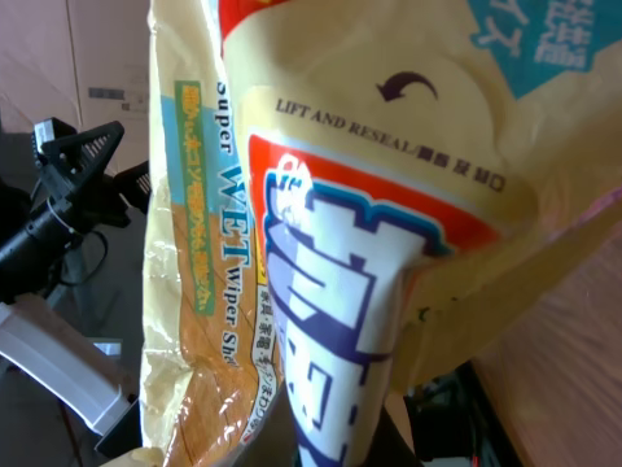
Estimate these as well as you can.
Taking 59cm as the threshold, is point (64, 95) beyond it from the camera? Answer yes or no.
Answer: yes
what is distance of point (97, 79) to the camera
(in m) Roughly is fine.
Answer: 0.83m
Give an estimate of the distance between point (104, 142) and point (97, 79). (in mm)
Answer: 500mm
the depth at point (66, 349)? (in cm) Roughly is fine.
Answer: 47cm
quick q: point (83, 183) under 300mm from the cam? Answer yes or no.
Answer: no
